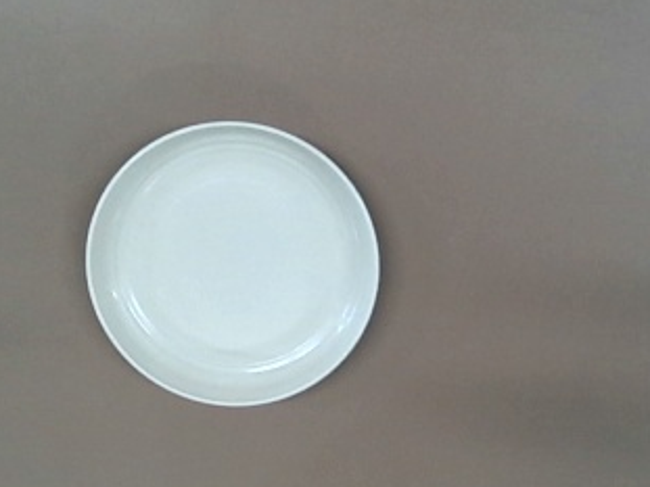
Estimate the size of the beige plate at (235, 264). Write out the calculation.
Real span ≈ 20.2 cm
Edge pixels: (84, 264), (379, 264)
Span in pixels = 379 − 84 = 295 px
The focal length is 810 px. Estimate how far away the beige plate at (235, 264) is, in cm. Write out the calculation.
Distance from the camera = focal length × real span ÷ span in pixels = 810 × 20.2 ÷ 295 = 55.5 cm
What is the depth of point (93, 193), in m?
0.565
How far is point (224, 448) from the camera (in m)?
0.609
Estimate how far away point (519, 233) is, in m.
0.565
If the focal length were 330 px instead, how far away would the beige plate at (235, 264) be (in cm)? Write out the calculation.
Distance from the camera = focal length × real span ÷ span in pixels = 330 × 20.2 ÷ 295 = 22.6 cm
